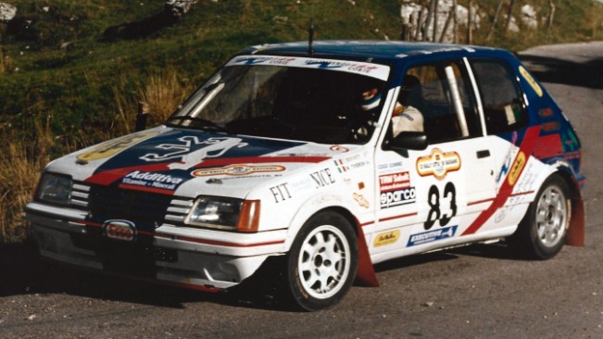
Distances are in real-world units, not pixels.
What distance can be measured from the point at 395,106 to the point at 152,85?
7.70 metres

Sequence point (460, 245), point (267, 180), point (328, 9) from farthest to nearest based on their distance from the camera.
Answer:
point (328, 9) > point (460, 245) > point (267, 180)

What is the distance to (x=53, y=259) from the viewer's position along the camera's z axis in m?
7.66

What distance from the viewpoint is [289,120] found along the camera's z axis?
325 inches

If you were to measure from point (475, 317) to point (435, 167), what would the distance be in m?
1.21

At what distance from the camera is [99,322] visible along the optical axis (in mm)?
7062

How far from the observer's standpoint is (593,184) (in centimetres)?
1349

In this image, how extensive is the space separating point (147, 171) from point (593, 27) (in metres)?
42.9

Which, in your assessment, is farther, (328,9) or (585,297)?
(328,9)

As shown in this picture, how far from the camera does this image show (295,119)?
8273 millimetres

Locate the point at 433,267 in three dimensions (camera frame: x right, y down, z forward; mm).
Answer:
(998, 742, 9117)

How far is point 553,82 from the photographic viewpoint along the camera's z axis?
89.4 feet

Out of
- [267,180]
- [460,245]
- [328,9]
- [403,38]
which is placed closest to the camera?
[267,180]

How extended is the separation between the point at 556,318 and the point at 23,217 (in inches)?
202

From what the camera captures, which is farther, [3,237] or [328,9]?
[328,9]

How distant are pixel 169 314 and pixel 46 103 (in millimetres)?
13652

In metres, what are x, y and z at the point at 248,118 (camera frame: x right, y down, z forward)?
(-0.37, -0.36, 8.40)

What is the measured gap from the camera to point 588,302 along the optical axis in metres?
8.05

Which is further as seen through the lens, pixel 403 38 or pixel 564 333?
pixel 403 38

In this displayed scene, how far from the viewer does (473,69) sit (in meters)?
9.01

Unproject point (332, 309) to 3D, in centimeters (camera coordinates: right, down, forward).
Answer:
(20, 89, 758)

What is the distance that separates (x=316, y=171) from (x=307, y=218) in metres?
0.31

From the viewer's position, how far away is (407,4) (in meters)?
37.9
